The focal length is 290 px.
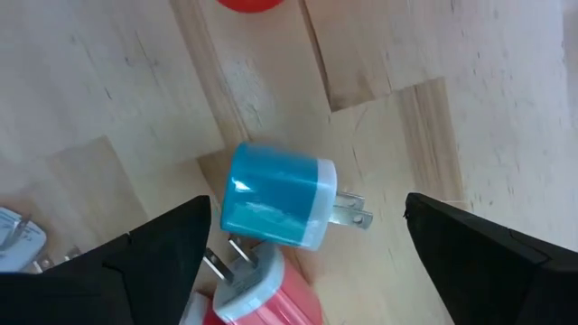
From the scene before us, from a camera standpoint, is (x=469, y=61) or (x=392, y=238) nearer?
(x=469, y=61)

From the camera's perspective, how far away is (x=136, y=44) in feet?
0.364

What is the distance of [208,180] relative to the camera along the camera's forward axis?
0.411ft

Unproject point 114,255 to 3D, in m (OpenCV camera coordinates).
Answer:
(-0.037, 0.020, 0.062)

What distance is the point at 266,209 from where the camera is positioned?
9.8cm

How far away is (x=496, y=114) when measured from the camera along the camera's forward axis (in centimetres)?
11.6

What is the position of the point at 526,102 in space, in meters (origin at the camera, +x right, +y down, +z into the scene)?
(0.094, -0.024, 0.115)

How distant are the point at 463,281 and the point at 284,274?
0.060 m

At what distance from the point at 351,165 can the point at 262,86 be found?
48 mm

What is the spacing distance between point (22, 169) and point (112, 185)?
39 mm

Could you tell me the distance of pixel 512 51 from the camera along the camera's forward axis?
110mm

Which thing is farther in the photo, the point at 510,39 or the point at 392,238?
the point at 392,238

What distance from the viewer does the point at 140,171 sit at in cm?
12.5

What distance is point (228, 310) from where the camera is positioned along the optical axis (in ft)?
0.354

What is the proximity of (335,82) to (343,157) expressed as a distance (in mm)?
30

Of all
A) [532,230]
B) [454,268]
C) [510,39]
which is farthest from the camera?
[532,230]

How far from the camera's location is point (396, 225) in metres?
0.131
